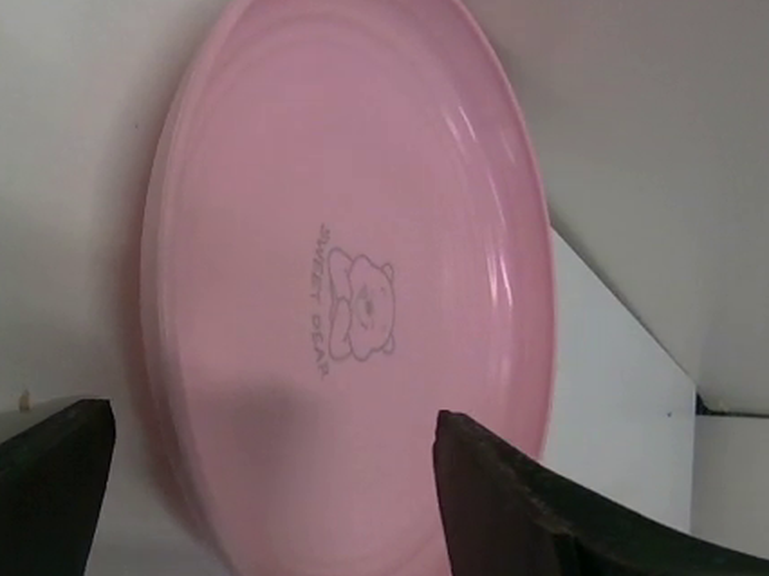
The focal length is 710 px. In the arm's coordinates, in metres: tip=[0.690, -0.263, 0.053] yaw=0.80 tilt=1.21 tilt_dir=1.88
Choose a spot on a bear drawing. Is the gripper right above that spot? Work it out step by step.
Bear drawing: at (360, 284)
Where the gripper would land: (214, 422)
Offset right in the picture ~ 0.061 m
Offset up in the picture ~ 0.040 m
Picture right, in the arm's axes = (cos(yaw), sin(yaw)) = (cos(0.80), sin(0.80)) = (0.697, 0.717)
Picture up, in the arm's axes = (-sin(yaw), cos(yaw)) = (-0.717, 0.697)
Move = offset right * picture right + offset up * picture up = 0.061 * (0.697, 0.717) + 0.040 * (-0.717, 0.697) = (0.014, 0.072) m
Target = tip + move = (0.690, -0.263) + (0.014, 0.072) = (0.704, -0.191) m
Distance to move = sqrt(0.014**2 + 0.072**2) = 0.073 m
Lined up (within 0.02 m)? 0.073 >= 0.02, so no
